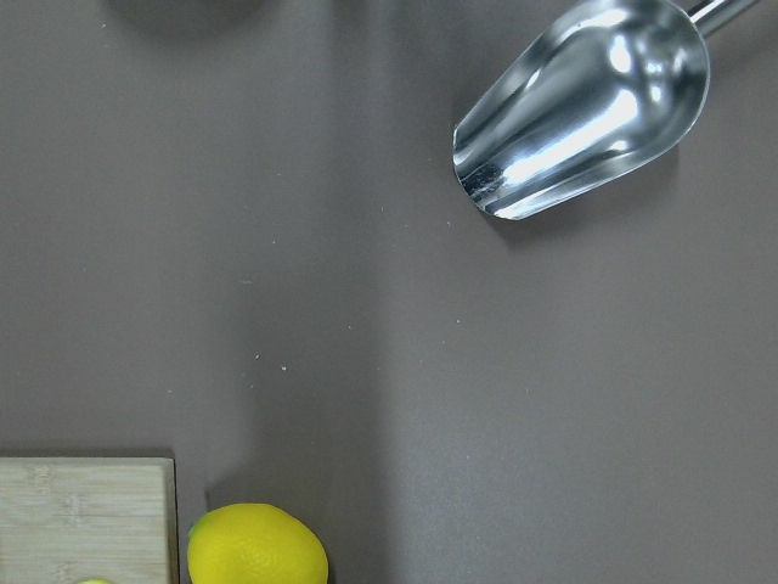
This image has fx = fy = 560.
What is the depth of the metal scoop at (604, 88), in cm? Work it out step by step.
Actual size ≈ 9.7 cm
Edges: (552, 25), (660, 155)
Size in the image = √((660 − 552)² + (155 − 25)²) = 169 px
Distance = focal length × actual size / size in the image = 560 × 9.7 / 169 = 32.1 cm
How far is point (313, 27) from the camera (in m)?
0.37
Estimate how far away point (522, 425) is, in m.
0.36
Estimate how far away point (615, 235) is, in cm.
35.1
